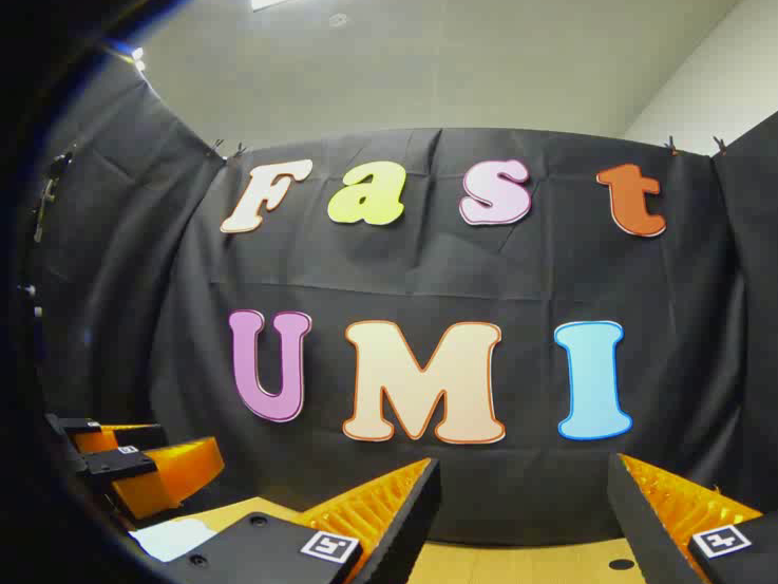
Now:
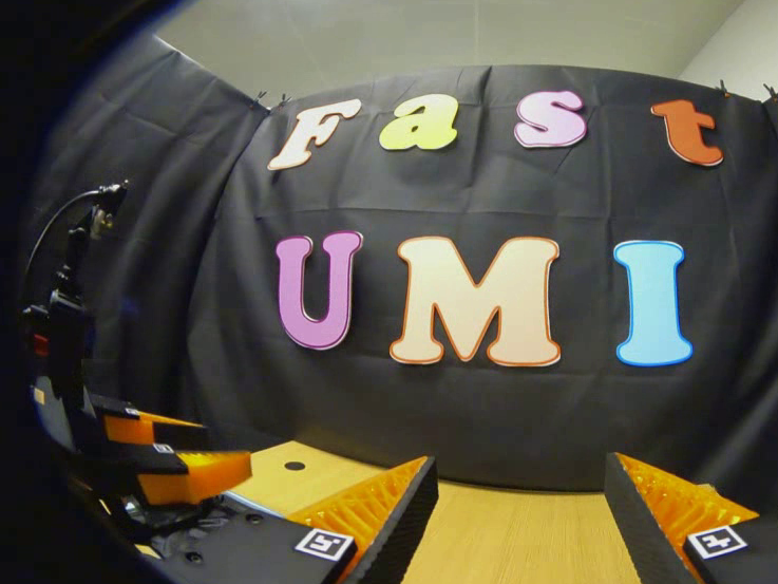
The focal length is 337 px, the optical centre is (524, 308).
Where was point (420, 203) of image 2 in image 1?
[367, 283]
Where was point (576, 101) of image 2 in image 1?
[522, 172]
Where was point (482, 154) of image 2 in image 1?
[428, 231]
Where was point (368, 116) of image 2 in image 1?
[319, 181]
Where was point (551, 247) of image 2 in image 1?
[493, 332]
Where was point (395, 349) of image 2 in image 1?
[347, 426]
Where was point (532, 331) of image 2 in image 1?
[477, 412]
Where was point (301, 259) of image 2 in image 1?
[253, 334]
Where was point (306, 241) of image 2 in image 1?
[258, 316]
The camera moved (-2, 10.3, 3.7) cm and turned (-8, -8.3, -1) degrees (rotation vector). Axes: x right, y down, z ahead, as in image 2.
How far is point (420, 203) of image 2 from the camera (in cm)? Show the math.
Match in image 1: (367, 283)
Lens distortion: too large to triangulate
Depth ≈ 74.5 cm
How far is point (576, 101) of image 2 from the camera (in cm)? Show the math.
Match in image 1: (522, 172)
Lens distortion: too large to triangulate
Depth ≈ 78.8 cm
